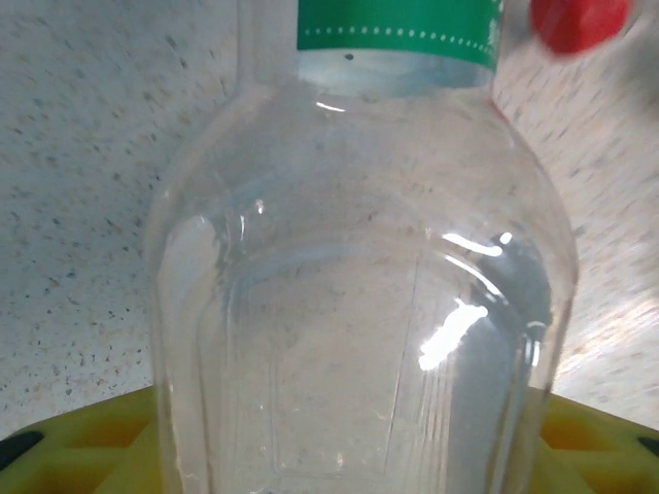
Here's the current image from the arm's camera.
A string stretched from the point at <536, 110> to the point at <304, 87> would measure 0.102 metres.
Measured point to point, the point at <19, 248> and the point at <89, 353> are 0.060 metres apart.
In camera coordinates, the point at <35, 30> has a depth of 0.182 metres.
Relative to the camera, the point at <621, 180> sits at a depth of 0.172 metres.
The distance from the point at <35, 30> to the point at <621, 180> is 0.271 metres.
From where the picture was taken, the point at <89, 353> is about 0.188 metres away.
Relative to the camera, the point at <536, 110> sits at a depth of 0.173 metres.
